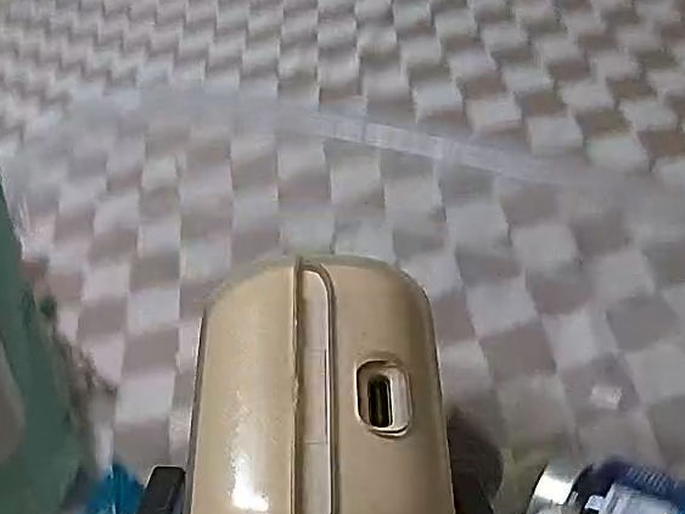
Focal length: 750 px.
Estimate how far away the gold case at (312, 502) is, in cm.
10.6
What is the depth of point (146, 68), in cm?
74.9
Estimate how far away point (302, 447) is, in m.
0.10
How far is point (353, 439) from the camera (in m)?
0.10
